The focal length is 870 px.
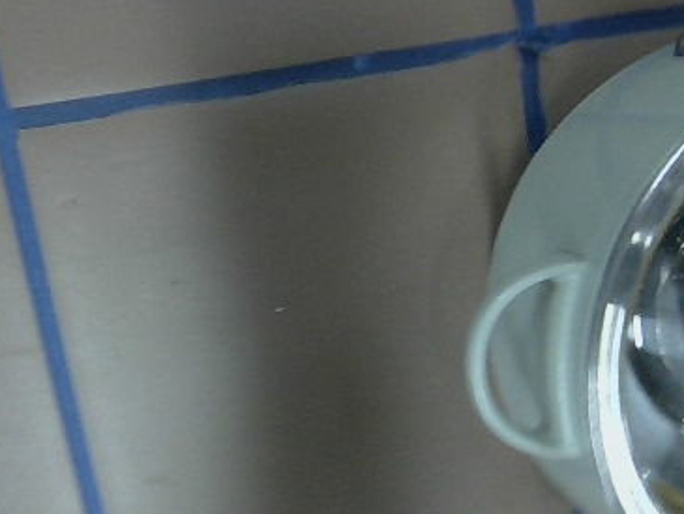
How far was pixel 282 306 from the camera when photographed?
443mm

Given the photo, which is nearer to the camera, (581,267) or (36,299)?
(581,267)

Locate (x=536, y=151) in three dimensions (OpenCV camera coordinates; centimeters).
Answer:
(9.7, -5.3, 43.9)

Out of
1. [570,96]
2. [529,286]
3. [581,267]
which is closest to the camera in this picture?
[581,267]

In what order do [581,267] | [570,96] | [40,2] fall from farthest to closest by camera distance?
[570,96] → [40,2] → [581,267]

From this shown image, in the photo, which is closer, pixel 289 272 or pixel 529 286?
pixel 529 286

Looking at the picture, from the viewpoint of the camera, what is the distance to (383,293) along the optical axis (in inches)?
17.60

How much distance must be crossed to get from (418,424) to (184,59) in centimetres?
22.2

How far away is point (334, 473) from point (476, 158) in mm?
180

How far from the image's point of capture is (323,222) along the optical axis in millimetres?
438

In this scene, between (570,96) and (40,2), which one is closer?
(40,2)

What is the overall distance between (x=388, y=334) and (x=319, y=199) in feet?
0.259

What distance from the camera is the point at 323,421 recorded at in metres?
0.455

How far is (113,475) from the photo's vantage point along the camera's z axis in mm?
447

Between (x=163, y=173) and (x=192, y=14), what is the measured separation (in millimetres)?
78

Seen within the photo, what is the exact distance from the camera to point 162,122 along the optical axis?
0.422 m

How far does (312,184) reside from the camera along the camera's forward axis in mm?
434

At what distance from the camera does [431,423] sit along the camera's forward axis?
461mm

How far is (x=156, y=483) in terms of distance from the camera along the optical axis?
0.450 metres

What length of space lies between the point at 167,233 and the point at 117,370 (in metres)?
0.076

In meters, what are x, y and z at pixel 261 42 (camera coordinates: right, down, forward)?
(-0.039, -0.104, 0.421)

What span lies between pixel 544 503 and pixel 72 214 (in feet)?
0.955

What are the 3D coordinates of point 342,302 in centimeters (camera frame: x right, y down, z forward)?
(0.0, 2.4, 44.6)
